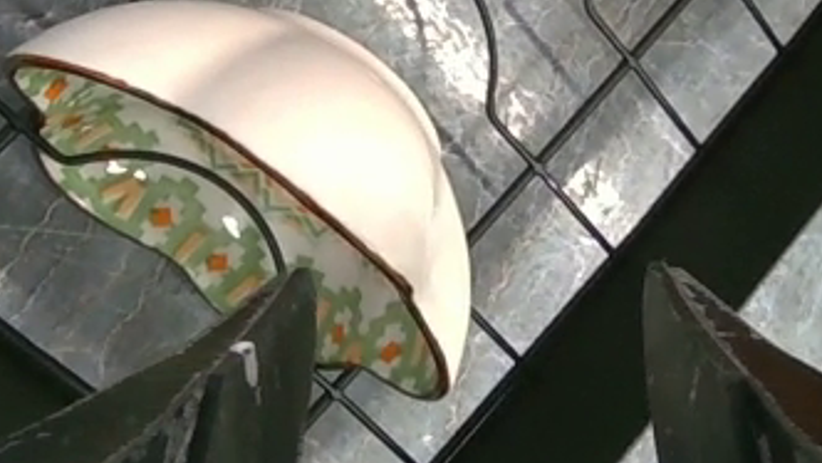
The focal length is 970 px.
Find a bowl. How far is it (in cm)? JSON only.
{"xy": [231, 129], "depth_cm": 14.3}
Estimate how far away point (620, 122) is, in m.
0.269
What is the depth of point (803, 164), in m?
0.219
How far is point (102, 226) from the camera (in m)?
0.221
